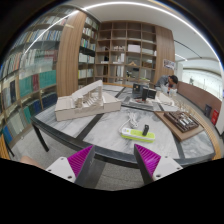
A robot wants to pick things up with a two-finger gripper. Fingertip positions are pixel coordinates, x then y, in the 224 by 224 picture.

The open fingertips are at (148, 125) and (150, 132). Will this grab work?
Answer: No

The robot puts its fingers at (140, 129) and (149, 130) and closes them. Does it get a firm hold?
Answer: Yes

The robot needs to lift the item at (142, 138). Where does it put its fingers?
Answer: [[140, 129], [150, 131]]

